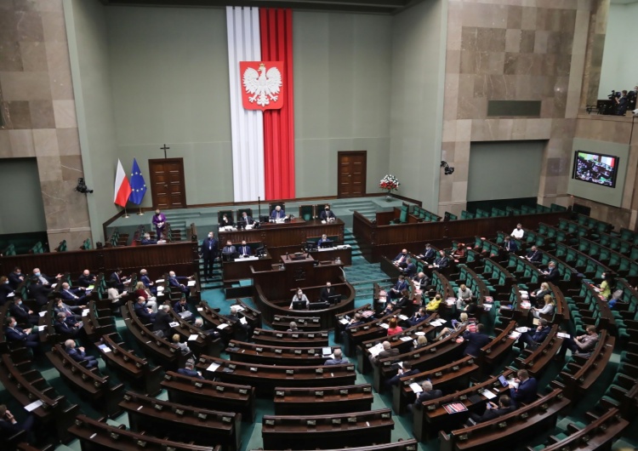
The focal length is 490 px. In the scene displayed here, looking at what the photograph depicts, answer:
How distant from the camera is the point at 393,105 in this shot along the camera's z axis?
19.2 metres

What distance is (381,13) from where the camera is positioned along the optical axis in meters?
18.5

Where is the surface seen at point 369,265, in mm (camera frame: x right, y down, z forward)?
(1508, 1178, 14539)

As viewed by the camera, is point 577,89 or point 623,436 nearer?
point 623,436

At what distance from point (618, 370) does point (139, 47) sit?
1640 cm

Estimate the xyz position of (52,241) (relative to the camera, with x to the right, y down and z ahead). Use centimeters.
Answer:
(-805, 48, 1473)

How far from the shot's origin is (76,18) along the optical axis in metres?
13.6

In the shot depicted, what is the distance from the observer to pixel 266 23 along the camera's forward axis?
57.1 ft

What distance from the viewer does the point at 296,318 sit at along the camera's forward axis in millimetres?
9898

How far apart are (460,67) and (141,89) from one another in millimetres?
10973

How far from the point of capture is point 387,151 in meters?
19.7

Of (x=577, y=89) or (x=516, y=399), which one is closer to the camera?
(x=516, y=399)

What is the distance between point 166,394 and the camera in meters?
8.03

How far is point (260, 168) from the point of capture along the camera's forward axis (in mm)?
18500

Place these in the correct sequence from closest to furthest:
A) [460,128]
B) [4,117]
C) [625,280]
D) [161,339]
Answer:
[161,339]
[625,280]
[4,117]
[460,128]

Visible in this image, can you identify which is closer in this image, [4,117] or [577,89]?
[4,117]

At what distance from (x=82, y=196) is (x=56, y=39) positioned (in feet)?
14.5

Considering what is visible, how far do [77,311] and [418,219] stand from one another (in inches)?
396

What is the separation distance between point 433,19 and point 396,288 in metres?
9.90

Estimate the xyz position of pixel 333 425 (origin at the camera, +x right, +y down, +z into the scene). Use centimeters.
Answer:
(18, 256, 626)

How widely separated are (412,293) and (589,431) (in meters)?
5.27

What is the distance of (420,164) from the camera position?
17.7 metres

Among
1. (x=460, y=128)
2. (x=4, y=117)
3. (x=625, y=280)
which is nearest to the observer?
(x=625, y=280)
